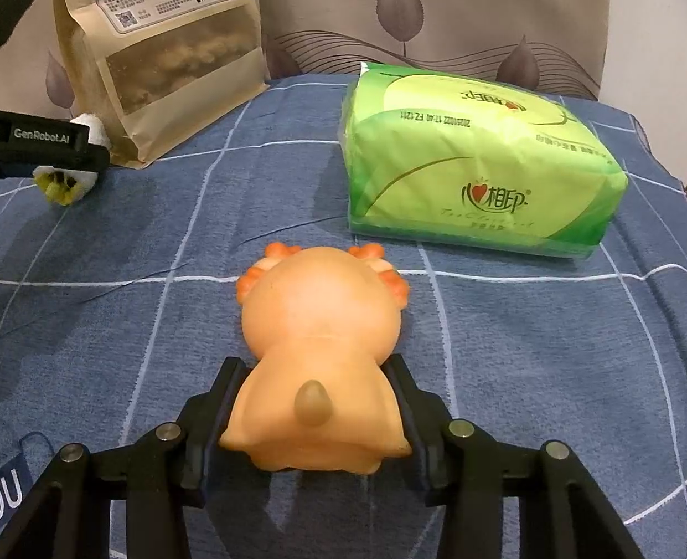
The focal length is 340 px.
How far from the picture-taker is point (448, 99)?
0.128 metres

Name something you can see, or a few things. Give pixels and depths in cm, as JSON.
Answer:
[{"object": "orange toy", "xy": [319, 350], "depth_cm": 8.8}]

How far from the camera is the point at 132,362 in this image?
0.121 meters

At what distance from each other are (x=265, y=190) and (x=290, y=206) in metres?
0.023

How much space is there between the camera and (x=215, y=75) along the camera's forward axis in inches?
9.48

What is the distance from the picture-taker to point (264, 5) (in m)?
0.265

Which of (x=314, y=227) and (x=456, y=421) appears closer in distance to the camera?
(x=456, y=421)

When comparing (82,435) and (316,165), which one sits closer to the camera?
(82,435)

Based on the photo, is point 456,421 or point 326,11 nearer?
point 456,421

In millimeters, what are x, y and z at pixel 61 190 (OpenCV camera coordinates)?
(-195, -63, 173)

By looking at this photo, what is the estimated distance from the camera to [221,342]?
13.0 centimetres

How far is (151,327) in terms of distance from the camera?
13.3 centimetres

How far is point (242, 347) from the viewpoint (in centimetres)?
12.9

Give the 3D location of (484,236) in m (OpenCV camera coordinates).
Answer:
(0.066, -0.020, 0.149)

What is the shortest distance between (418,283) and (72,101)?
0.499m

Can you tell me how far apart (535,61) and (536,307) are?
34.0cm

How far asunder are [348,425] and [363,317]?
0.034 meters

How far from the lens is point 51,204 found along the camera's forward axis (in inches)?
7.81
